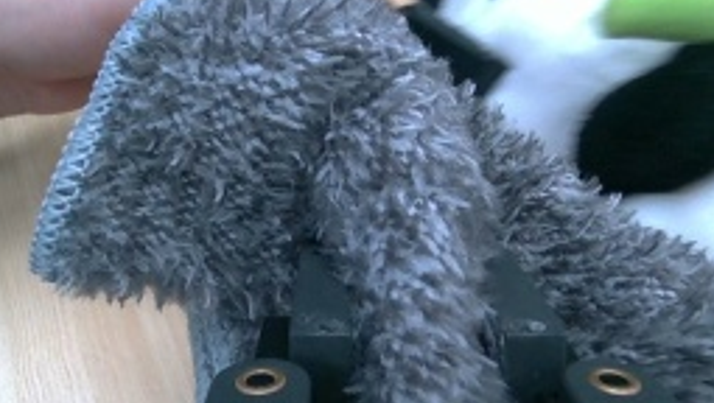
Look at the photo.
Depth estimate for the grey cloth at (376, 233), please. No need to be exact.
9 centimeters
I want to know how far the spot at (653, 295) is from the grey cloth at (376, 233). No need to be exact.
5 centimeters
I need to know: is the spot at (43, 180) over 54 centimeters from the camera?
no
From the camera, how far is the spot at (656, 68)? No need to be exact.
17 centimeters
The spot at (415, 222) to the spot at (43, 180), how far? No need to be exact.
28 centimeters
